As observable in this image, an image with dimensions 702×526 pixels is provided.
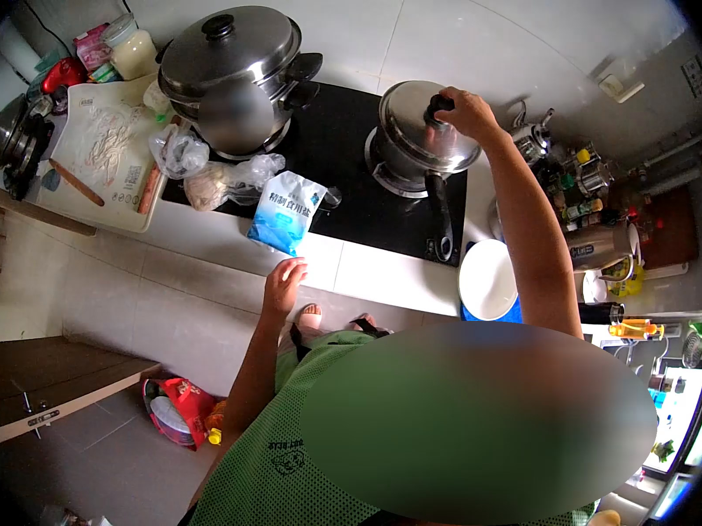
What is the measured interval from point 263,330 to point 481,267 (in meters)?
0.468

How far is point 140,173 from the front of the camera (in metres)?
0.514

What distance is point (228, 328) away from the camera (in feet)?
4.113

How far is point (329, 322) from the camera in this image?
1312 mm

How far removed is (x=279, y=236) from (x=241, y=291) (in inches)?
33.31

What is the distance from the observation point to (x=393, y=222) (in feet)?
2.477

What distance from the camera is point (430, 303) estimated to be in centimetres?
57.9

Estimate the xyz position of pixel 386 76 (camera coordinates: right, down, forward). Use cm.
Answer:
(10.2, -52.0, 62.3)

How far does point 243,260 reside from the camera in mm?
544

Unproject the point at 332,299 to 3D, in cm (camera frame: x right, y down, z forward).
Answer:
(-9.2, 18.1, 131.5)

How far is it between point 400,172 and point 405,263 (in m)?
0.195

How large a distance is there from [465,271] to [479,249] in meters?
0.067

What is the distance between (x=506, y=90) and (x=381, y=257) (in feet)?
2.007

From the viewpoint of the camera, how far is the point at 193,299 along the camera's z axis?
1.224 meters

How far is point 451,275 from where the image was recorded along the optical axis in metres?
0.590

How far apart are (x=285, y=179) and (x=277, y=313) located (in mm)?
258

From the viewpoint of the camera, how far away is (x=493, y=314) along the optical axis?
58.1 centimetres

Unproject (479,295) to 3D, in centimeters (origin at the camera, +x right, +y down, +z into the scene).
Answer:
(29.2, 7.5, 56.4)
